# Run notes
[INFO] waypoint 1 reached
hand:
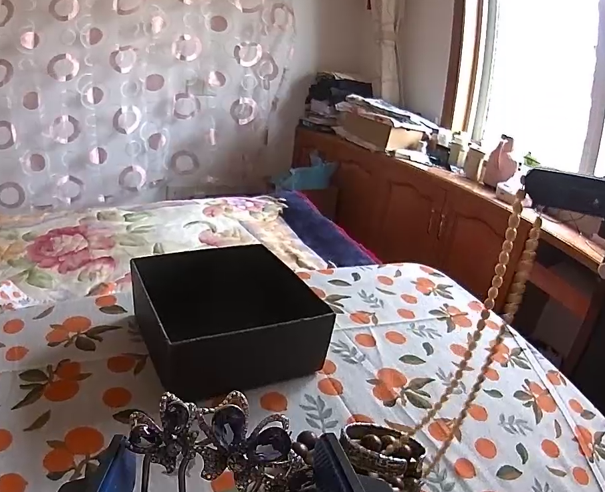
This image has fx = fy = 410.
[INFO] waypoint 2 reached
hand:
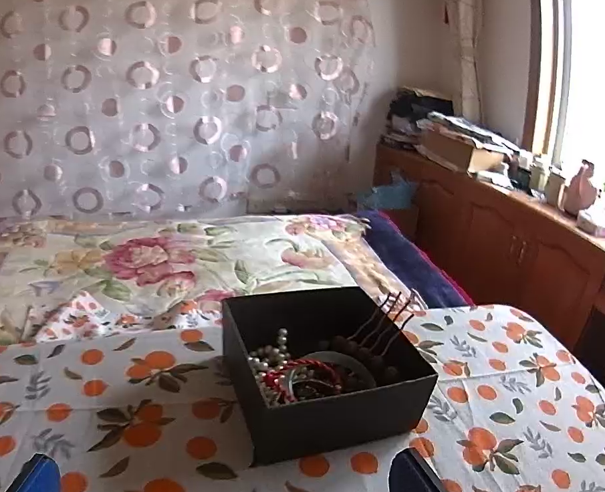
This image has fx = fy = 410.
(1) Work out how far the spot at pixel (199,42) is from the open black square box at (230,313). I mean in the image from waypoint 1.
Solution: 1966 millimetres
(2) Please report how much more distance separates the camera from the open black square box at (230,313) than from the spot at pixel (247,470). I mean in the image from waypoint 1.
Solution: 274 millimetres
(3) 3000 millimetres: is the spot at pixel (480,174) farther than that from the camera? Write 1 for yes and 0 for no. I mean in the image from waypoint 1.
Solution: 0
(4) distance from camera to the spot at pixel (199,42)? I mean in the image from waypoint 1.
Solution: 1920 millimetres
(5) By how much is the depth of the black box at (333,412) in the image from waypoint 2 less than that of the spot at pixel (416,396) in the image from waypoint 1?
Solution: 75 millimetres
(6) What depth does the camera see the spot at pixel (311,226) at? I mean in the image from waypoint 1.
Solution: 1422 millimetres
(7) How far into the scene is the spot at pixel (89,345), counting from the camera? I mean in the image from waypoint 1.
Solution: 300 millimetres
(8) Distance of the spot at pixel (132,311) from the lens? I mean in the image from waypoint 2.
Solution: 877 millimetres
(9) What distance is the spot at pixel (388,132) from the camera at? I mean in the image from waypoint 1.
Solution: 1826 millimetres
